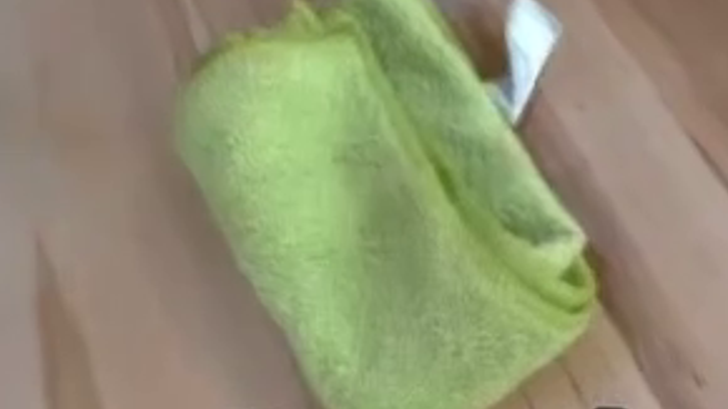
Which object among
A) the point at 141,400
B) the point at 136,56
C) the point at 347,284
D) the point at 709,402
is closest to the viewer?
the point at 709,402

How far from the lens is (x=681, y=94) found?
0.776 ft

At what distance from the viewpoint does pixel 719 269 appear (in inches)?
8.43

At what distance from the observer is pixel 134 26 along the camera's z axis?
371 millimetres

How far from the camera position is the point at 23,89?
39.7cm

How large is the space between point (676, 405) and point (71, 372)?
0.750 feet

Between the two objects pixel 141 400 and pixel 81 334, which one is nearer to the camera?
pixel 141 400

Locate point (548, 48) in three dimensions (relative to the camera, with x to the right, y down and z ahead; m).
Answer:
(0.058, -0.048, 0.262)

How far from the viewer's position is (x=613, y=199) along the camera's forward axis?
0.24 m

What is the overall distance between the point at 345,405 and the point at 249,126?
0.08m

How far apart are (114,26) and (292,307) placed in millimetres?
205

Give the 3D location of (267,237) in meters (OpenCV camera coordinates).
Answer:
(-0.027, 0.010, 0.233)

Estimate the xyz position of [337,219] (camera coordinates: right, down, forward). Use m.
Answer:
(-0.007, 0.005, 0.235)

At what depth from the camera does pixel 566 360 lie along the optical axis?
0.741ft

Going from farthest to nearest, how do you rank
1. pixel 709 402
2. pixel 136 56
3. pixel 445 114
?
pixel 136 56
pixel 445 114
pixel 709 402

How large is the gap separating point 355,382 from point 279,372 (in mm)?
61

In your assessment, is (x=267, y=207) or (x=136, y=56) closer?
(x=267, y=207)

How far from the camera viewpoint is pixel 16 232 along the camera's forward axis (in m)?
0.36

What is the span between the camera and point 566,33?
26.2cm

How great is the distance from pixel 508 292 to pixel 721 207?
64 mm

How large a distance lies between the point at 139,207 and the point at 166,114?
1.58 inches

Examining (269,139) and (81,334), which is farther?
(81,334)

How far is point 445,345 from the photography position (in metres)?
0.21
